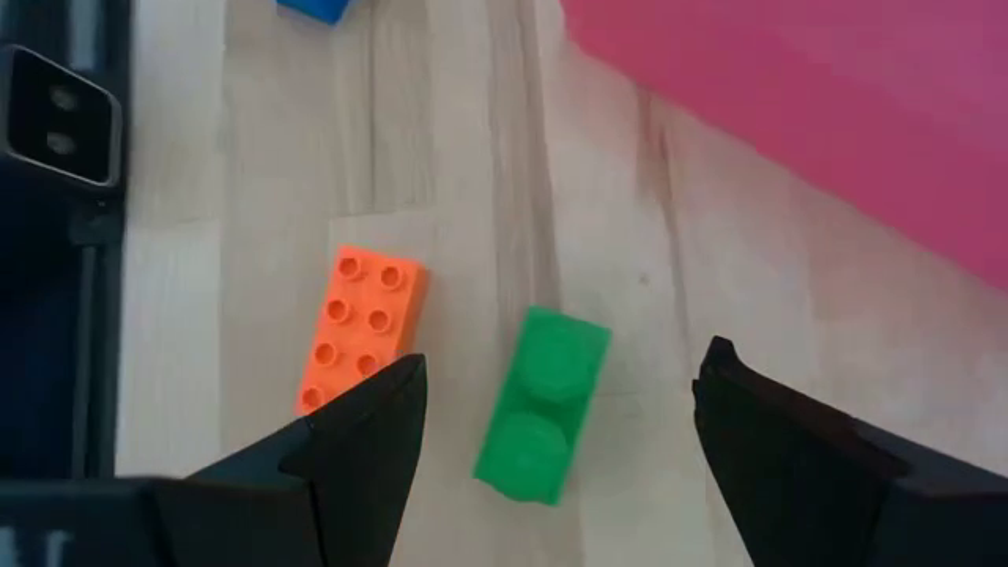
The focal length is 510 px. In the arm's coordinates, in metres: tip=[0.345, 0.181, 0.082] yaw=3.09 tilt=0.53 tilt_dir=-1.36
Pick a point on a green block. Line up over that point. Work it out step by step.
Green block: pixel (542, 405)
Where the gripper would land: (565, 369)
Gap right in the picture ≈ -0.007 m
Gap up in the picture ≈ -0.011 m
Picture right, in the arm's axes = (cos(yaw), sin(yaw)) = (cos(3.09), sin(3.09)) = (-0.999, 0.052)
Picture up, in the arm's axes = (-sin(yaw), cos(yaw)) = (-0.052, -0.999)
Move = gap right * picture right + gap up * picture up = -0.007 * (-0.999, 0.052) + (-0.011) * (-0.052, -0.999) = (0.008, 0.011) m
New position = tip + move = (0.345, 0.181) + (0.008, 0.011) = (0.353, 0.192) m
Length of the move = sqrt(0.008^2 + 0.011^2) = 0.014 m
Lined up before the move (within 0.02 m)? 0.014 < 0.02, so yes
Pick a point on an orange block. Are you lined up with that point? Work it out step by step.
Orange block: pixel (361, 329)
Where the gripper would land: (565, 369)
Gap right in the picture ≈ -0.074 m
Gap up in the picture ≈ 0.014 m
Picture right, in the arm's axes = (cos(yaw), sin(yaw)) = (cos(3.09), sin(3.09)) = (-0.999, 0.052)
Picture up, in the arm's axes = (-sin(yaw), cos(yaw)) = (-0.052, -0.999)
Move = gap right * picture right + gap up * picture up = -0.074 * (-0.999, 0.052) + 0.014 * (-0.052, -0.999) = (0.073, -0.018) m
New position = tip + move = (0.345, 0.181) + (0.073, -0.018) = (0.418, 0.163) m
Length of the move = sqrt(0.073^2 + (-0.018)^2) = 0.075 m
Lined up (within 0.02 m)? 0.075 >= 0.02, so no
